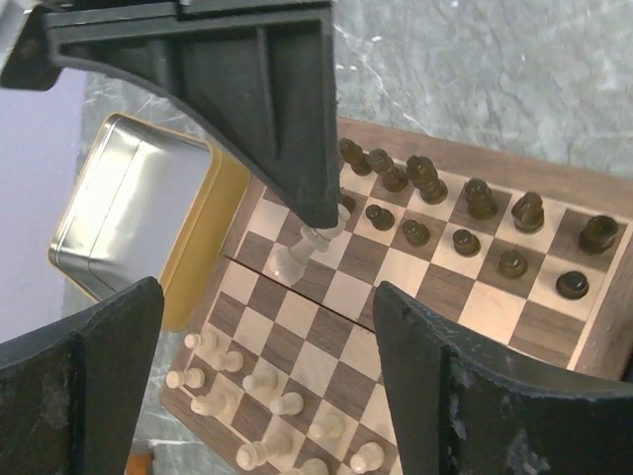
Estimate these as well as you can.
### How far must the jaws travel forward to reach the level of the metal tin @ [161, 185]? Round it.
27 cm

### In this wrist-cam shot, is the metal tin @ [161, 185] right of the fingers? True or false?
False

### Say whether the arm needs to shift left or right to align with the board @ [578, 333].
Right

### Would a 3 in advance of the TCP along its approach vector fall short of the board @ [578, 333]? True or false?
False

